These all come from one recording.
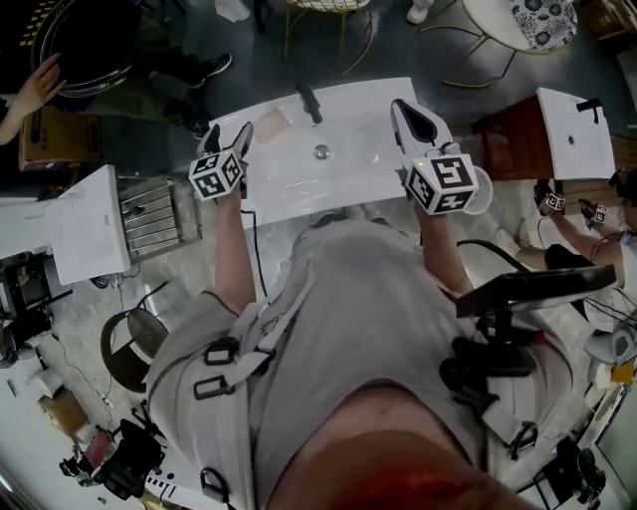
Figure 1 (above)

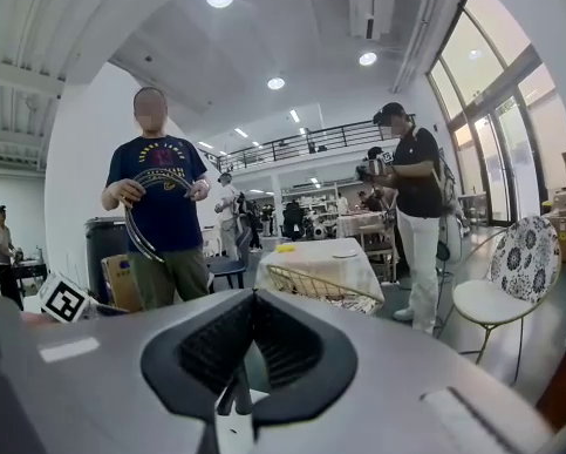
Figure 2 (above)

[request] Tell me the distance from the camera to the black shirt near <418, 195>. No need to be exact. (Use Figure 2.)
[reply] 1.0 metres
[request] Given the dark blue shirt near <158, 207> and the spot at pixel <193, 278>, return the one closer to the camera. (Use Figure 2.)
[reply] the dark blue shirt near <158, 207>
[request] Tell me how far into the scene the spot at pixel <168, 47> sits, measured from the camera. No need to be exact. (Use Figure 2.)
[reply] 2.6 metres
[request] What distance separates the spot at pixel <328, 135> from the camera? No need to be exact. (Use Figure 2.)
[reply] 5.6 metres
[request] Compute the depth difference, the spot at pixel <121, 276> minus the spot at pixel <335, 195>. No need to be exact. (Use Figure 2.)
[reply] -4.6 metres
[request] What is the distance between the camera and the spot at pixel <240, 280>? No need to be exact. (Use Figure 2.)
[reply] 1.7 metres
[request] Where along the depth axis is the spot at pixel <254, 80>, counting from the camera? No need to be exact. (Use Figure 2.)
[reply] 4.7 metres
